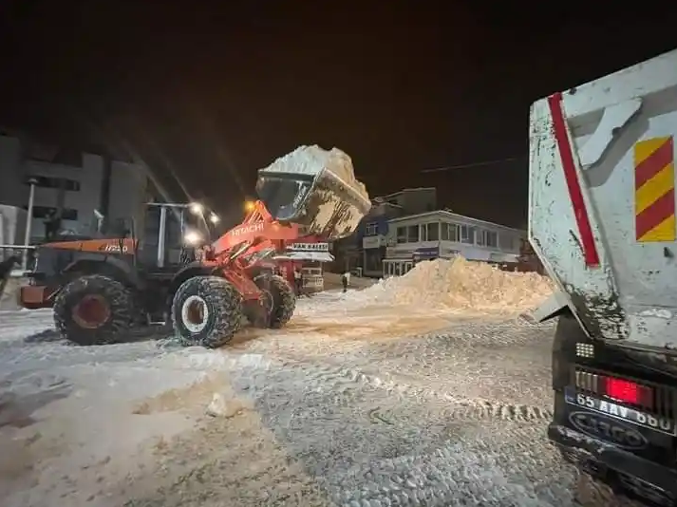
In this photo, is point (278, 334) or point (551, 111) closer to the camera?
point (551, 111)

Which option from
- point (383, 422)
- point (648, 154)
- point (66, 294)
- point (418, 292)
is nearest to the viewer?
point (648, 154)

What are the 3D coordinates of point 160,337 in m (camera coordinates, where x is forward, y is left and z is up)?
(8.18, 3.35, -1.59)

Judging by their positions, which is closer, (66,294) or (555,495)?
(555,495)

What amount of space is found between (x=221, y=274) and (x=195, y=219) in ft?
4.64

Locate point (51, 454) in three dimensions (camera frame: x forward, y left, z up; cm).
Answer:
(318, 211, -148)

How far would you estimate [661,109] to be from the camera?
2.07 meters

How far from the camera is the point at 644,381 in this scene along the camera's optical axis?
219 cm

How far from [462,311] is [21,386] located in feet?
36.9

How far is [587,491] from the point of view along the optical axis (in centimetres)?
273

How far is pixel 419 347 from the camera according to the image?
7339 mm

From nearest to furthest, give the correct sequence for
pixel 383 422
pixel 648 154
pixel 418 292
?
pixel 648 154 → pixel 383 422 → pixel 418 292

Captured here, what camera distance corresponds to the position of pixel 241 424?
384 centimetres

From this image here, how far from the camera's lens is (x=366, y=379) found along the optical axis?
531cm

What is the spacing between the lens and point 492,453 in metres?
3.29

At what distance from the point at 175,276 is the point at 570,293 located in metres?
7.00

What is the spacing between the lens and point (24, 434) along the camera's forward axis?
11.6 feet

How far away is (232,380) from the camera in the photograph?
522 cm

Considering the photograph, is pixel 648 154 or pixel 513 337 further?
pixel 513 337

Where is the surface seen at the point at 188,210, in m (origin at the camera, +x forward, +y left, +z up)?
(8.38, 2.91, 0.84)

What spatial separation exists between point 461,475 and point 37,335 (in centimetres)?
849

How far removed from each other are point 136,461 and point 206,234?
605 cm

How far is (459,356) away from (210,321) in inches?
156
